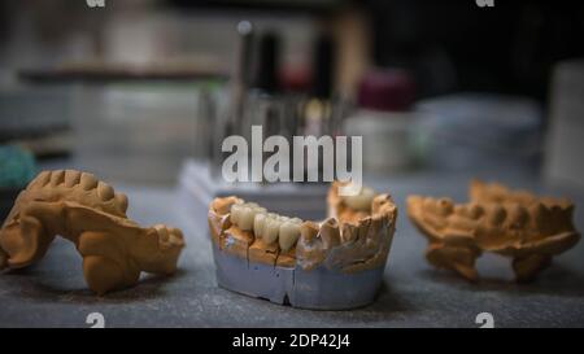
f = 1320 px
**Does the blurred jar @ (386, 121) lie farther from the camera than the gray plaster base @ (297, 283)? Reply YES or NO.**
YES

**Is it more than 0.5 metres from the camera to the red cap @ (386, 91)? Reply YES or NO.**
YES

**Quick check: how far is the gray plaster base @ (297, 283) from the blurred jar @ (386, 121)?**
0.322 metres

